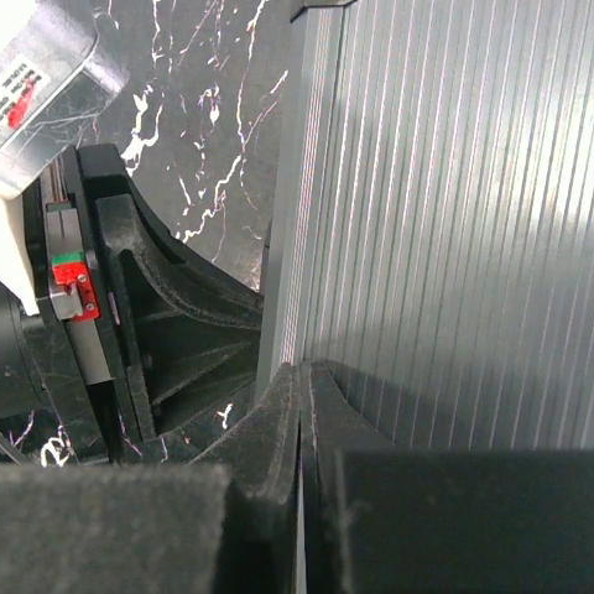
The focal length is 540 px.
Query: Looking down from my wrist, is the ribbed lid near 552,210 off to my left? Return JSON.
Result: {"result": false}
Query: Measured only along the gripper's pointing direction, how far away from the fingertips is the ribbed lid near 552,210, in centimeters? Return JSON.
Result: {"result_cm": 1.3}
